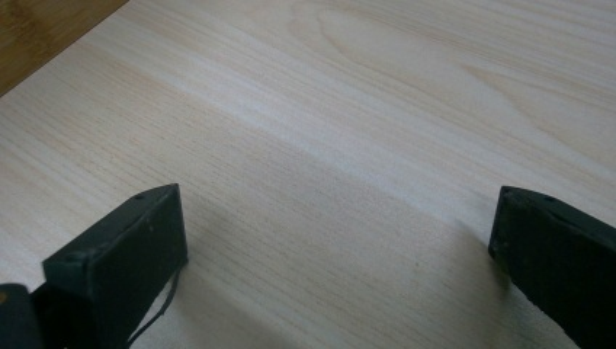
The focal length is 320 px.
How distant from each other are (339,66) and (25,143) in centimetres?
11.9

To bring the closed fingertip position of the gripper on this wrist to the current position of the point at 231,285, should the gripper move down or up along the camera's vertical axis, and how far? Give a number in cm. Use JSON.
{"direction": "down", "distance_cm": 2.5}

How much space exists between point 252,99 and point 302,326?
0.081 m

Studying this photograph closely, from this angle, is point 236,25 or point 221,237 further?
point 236,25

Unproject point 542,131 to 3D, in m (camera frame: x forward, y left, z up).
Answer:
(0.113, -0.085, 0.015)

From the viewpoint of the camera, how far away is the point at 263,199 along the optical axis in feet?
0.333

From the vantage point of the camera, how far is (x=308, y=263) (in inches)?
3.63

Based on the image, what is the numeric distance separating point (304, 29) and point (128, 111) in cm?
8.0

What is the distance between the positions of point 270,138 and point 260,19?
0.212ft

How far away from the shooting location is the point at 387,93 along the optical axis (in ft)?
0.399

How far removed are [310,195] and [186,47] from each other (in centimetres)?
8.6

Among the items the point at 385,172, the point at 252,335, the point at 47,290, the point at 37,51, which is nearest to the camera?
the point at 47,290

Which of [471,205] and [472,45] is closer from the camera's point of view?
[471,205]

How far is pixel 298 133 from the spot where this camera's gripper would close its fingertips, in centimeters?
2.5

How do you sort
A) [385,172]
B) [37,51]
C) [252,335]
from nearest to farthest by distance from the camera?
[252,335] < [385,172] < [37,51]

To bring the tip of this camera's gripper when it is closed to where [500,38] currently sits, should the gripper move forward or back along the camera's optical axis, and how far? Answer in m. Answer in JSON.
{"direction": "forward", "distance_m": 0.022}

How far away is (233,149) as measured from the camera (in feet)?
0.363

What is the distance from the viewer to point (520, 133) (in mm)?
113

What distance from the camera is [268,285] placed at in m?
0.090

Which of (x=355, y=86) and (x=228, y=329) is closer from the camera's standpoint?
(x=228, y=329)

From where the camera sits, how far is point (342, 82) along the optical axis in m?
0.125

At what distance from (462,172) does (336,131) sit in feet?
0.148

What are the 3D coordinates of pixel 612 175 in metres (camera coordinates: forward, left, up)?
(0.105, -0.102, 0.000)

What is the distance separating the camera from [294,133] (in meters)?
0.114

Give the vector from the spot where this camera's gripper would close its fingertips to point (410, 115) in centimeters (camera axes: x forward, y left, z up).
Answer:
(0.4, -2.9, 2.8)

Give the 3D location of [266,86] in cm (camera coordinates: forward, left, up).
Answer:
(12.4, 1.6, 3.4)

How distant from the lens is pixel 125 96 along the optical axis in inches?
4.78
